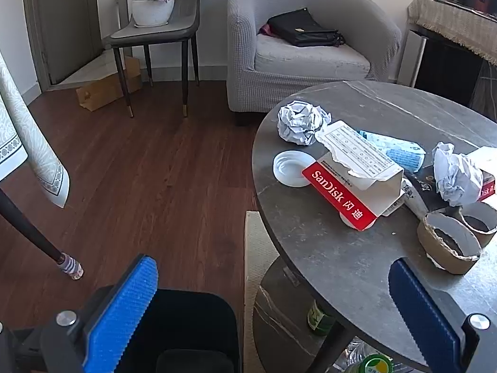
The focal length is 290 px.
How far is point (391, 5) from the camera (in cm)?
143.0
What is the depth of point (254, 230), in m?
0.870
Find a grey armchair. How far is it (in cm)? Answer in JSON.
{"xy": [307, 47], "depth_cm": 117.6}
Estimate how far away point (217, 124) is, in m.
1.329
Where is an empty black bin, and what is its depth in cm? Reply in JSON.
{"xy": [179, 360], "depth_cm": 54.0}
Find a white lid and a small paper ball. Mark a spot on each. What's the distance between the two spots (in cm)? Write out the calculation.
White lid: at (291, 168), depth ≈ 27.1 cm
Small paper ball: at (299, 123), depth ≈ 28.5 cm
Difference in the image plane ≈ 4.6 cm
Depth difference = 28.5 - 27.1 = 1.4 cm
Distance = √(difference in the image plane² + depth difference²) = √(4.6² + 1.4²) = 4.8 cm
